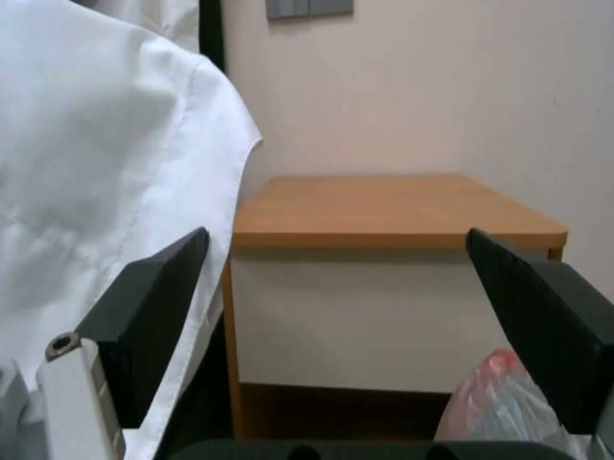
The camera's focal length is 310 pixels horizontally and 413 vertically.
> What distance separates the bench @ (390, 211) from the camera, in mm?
The bench @ (390, 211) sits about 411 millimetres away.
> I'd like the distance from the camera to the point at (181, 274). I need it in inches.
That's 4.0 inches.
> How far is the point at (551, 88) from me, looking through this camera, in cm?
Somewhere near 60.5 centimetres.
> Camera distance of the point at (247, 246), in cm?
It's 36.1 centimetres away.
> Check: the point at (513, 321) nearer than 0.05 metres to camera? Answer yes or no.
No.
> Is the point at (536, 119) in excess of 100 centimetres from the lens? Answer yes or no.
No.
